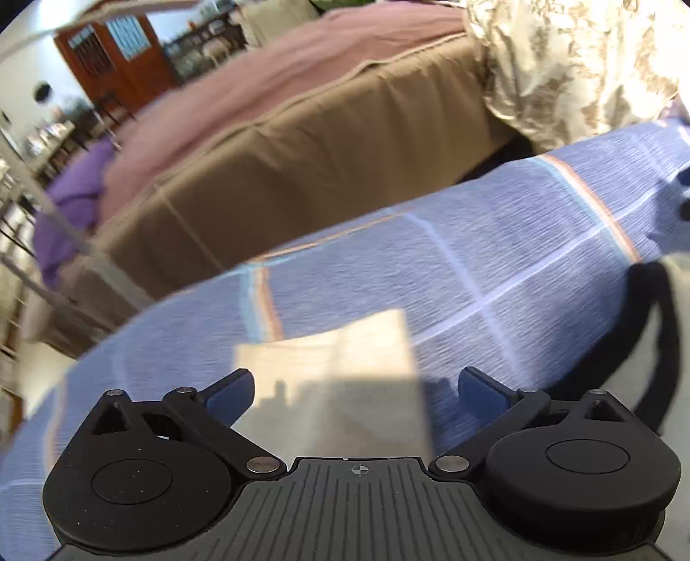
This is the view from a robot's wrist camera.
Input: How far apart are the smooth brown fabric bed cover at pixel (328, 143) and the blue checked bedsheet at pixel (496, 259) in real space, point to point? (Unit: cm) Format: JSON
Output: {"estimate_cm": 47.2}
Input: Looking at this photo, what's the depth of point (590, 222)? (Unit: cm) Format: JSON
Output: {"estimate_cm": 21.8}
Input: Tell me the distance from the viewpoint to the blue checked bedsheet at pixel (496, 259). (Unit: cm) Format: JSON
Output: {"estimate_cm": 22.4}
